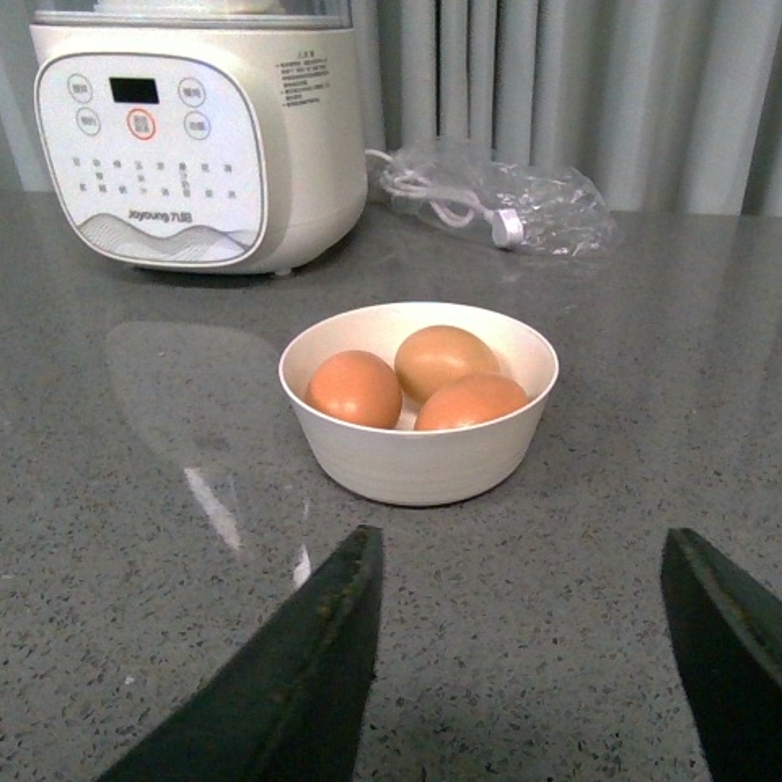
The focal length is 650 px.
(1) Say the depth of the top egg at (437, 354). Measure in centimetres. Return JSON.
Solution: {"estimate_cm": 29.5}
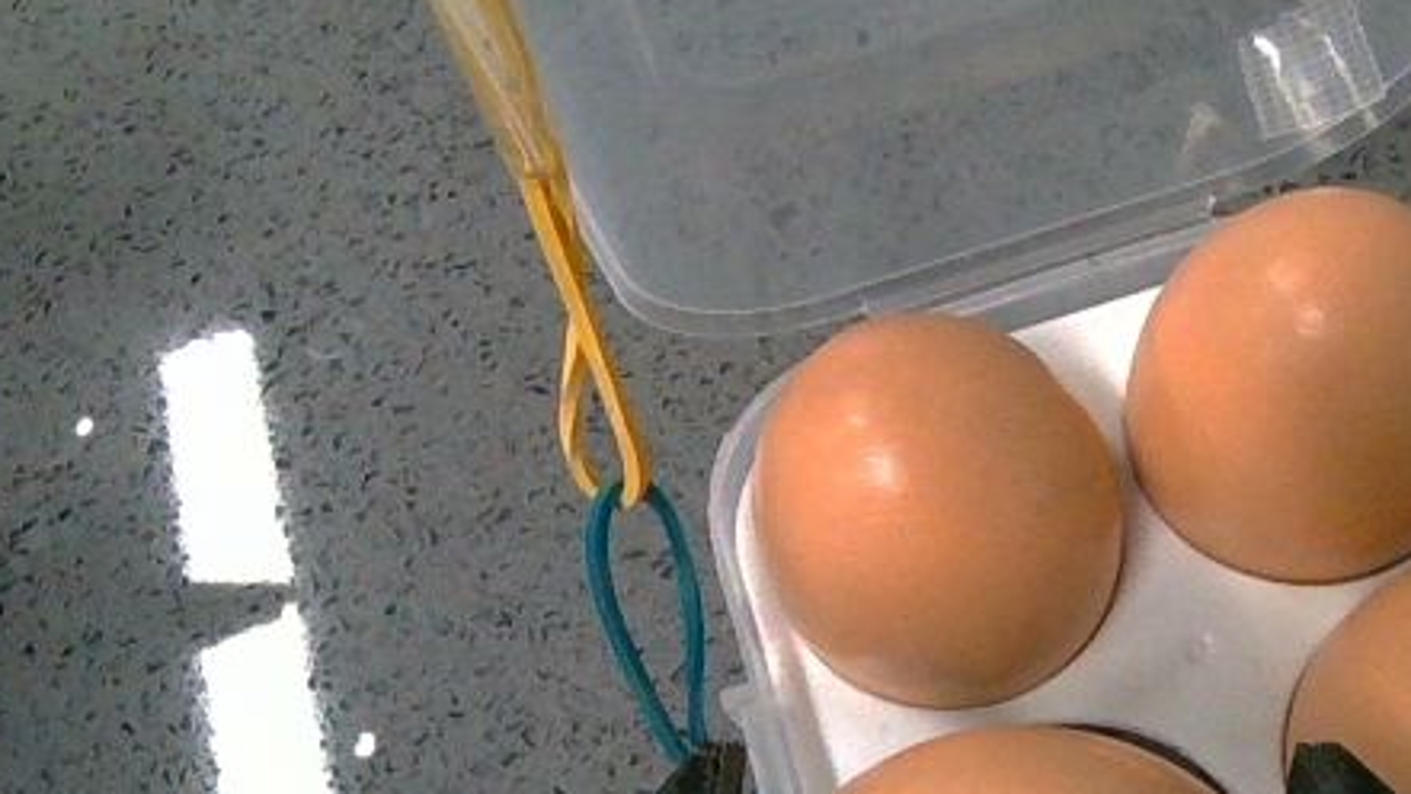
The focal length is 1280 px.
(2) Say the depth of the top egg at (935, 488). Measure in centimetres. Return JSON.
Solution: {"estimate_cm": 12.7}
